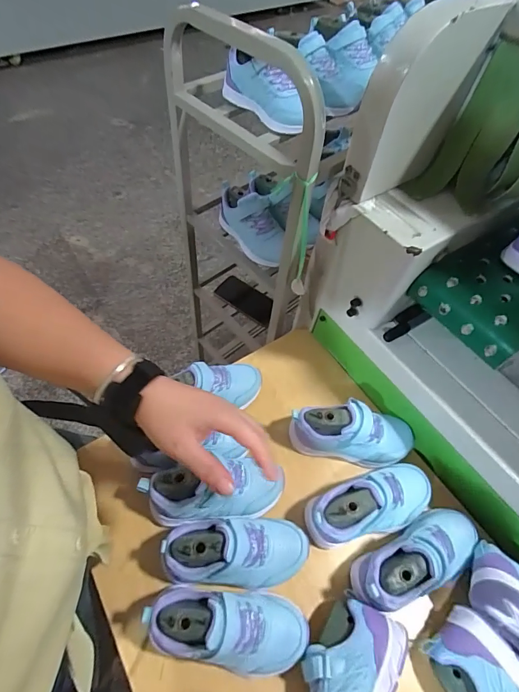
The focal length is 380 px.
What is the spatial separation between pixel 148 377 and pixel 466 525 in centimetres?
46.7

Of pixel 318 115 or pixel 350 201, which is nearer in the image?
pixel 318 115

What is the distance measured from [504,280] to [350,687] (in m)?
0.49

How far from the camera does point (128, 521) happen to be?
0.55m

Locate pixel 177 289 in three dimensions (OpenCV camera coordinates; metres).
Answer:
(-0.380, -0.269, 1.720)

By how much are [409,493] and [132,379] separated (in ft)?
1.39

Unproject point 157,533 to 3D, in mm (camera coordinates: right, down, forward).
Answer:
(-140, 250, 550)

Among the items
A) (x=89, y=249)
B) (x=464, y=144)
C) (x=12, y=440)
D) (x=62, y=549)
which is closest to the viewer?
(x=12, y=440)

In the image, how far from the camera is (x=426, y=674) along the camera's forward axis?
485 mm

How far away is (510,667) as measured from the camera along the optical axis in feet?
1.52

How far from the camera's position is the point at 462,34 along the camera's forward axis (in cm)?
35.1

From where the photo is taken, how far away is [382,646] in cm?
46.0

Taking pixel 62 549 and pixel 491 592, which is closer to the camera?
pixel 62 549

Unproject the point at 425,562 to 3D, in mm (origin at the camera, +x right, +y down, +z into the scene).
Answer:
(191, 247, 487)

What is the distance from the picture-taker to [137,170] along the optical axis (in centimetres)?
206.9

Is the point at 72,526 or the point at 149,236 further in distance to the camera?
the point at 149,236

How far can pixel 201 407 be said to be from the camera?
376mm

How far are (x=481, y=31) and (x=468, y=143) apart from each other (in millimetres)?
136

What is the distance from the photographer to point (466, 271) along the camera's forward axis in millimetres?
505

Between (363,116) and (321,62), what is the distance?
17.1 centimetres

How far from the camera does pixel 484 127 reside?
45.3 centimetres

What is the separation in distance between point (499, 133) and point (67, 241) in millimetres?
1868

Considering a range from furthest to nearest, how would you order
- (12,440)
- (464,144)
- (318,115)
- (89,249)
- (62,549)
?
(89,249), (464,144), (318,115), (62,549), (12,440)
